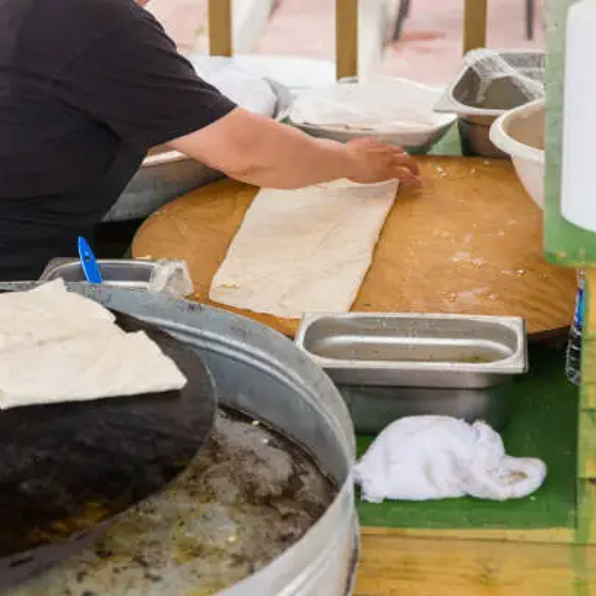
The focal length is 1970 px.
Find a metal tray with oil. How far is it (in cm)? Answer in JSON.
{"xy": [418, 363], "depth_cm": 272.1}
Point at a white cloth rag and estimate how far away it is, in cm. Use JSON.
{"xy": [444, 463], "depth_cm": 267.3}
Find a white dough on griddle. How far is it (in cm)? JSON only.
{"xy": [43, 348], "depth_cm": 258.1}
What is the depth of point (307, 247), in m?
3.459
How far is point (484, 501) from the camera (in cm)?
268.3
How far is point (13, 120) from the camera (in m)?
3.280
